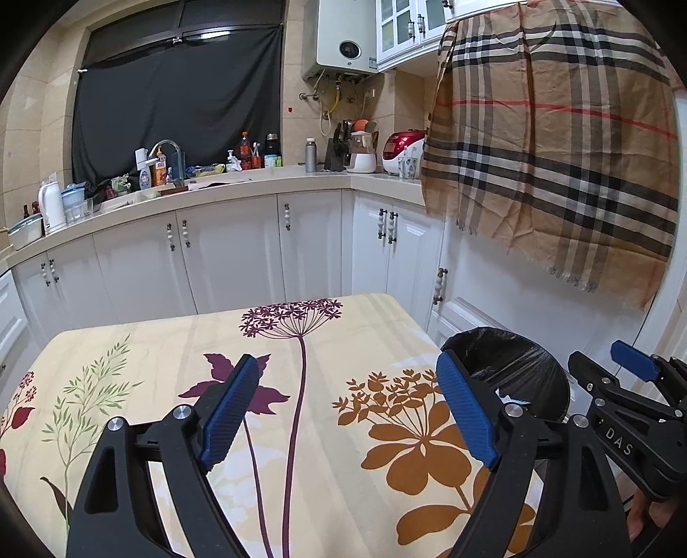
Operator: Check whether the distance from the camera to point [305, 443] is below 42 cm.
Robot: Yes
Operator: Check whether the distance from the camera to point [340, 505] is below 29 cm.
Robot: Yes
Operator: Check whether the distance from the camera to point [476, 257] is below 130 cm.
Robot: Yes
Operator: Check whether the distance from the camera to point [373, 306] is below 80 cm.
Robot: Yes
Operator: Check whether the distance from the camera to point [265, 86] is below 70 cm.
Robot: No
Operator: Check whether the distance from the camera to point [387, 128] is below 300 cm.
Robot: Yes
